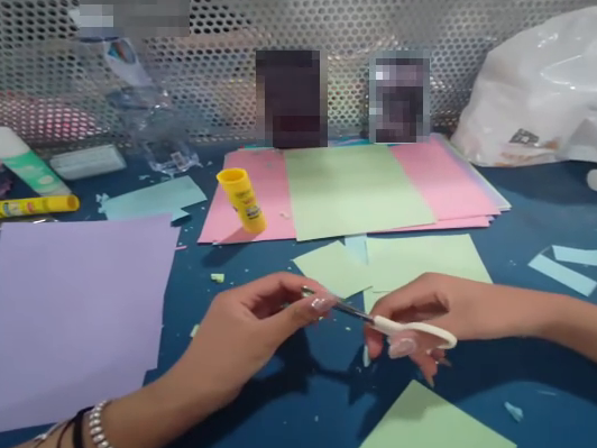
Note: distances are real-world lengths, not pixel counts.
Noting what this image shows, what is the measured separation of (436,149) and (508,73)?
0.486 ft

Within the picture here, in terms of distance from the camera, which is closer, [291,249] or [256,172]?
[291,249]

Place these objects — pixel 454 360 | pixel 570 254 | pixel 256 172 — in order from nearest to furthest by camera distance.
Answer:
pixel 454 360, pixel 570 254, pixel 256 172

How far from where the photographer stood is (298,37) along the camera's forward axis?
860mm

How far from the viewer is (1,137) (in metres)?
0.398

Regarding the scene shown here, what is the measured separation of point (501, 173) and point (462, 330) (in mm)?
316

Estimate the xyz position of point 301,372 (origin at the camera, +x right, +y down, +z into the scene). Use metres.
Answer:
(0.004, 0.140, 0.265)

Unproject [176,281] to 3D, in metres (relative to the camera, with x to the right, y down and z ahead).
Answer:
(-0.109, 0.067, 0.342)

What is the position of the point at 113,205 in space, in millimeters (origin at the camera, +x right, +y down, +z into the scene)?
(-216, -31, 445)

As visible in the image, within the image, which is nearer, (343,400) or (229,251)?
(343,400)

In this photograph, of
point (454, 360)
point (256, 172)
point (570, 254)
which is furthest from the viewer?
point (256, 172)

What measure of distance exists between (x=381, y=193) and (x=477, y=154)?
15.4 centimetres

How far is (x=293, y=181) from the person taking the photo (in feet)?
1.471

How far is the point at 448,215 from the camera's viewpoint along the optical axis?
14.36 inches

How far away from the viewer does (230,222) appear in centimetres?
40.0

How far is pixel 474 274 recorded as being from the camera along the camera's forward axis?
307mm

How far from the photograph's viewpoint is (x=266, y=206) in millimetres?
411

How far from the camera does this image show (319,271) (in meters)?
0.332

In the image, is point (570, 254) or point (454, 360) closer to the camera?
point (454, 360)

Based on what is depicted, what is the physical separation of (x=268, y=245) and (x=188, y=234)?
0.295 feet

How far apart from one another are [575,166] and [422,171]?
21.0 cm

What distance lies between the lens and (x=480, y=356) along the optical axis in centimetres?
24.1

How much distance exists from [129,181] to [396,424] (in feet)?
1.460
